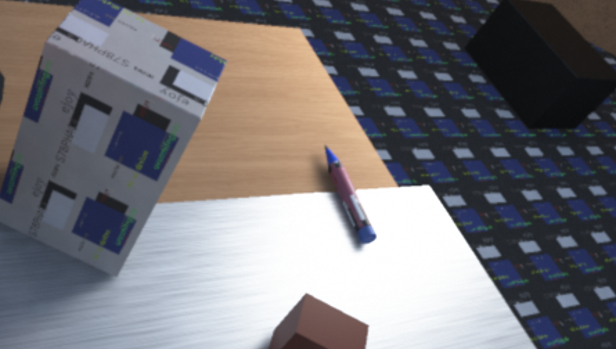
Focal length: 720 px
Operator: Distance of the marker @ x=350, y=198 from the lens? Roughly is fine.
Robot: In this image, the depth of the marker @ x=350, y=198 is roughly 66 cm.
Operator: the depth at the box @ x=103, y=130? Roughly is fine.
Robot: The distance between the camera and the box @ x=103, y=130 comes out to 41 cm.
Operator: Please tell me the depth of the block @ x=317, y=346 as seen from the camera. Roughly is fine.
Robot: The block @ x=317, y=346 is at a depth of 48 cm.
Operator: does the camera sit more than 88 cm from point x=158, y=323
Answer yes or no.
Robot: No.
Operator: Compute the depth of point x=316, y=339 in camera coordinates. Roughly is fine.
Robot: The camera sees point x=316, y=339 at a depth of 48 cm.
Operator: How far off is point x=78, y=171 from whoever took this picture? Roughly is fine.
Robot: The camera is separated from point x=78, y=171 by 44 cm.
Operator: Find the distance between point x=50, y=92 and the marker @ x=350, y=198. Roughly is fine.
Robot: Measured point to point, point x=50, y=92 and the marker @ x=350, y=198 are 32 cm apart.
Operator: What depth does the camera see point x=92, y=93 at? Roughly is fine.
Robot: Seen from the camera, point x=92, y=93 lies at a depth of 40 cm.
